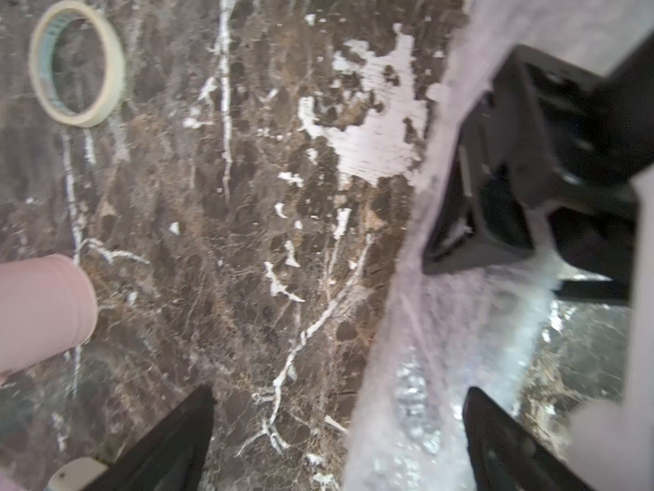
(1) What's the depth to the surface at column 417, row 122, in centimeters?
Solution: 18.5
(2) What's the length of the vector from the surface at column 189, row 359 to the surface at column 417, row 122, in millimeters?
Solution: 270
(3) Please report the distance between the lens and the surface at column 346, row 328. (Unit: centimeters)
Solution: 21.7
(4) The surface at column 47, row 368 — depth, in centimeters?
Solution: 31.4
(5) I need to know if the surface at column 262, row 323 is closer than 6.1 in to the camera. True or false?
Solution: False
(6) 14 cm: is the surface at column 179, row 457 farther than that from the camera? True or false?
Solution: False
